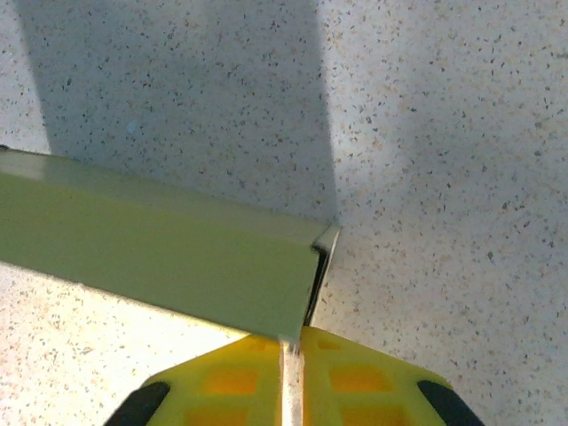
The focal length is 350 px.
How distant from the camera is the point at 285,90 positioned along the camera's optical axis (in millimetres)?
233

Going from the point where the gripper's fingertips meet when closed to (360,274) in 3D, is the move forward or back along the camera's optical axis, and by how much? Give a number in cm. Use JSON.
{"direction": "forward", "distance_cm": 12.7}

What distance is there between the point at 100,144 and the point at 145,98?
4.8 cm

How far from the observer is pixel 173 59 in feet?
0.810

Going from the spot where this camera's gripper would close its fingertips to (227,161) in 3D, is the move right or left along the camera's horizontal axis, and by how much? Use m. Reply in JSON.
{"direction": "left", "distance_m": 0.041}

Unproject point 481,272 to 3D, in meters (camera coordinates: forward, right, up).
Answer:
(0.209, 0.119, -0.034)

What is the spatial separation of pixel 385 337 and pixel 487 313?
0.205ft

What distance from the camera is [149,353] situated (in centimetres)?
23.9

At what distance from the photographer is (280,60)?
235 millimetres

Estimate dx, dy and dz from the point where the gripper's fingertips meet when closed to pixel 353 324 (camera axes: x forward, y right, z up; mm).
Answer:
(126, 42, -34)

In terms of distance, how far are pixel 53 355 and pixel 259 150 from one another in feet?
0.691

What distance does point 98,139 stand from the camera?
0.830 ft

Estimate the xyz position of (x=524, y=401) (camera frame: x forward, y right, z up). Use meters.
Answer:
(0.202, 0.141, -0.109)

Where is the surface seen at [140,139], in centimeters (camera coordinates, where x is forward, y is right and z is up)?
(24.8, -10.4, 5.5)

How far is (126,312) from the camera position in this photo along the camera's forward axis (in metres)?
0.243

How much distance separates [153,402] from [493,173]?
221 millimetres

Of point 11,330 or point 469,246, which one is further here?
point 11,330

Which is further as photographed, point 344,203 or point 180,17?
point 180,17

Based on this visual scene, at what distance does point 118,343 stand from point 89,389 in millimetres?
40

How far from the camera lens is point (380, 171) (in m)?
0.221

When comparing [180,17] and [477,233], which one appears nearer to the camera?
[477,233]

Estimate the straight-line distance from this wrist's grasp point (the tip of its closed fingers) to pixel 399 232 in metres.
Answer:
0.145

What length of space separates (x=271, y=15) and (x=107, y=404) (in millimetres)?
294

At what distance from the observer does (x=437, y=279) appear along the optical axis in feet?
0.698

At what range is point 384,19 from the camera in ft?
0.739
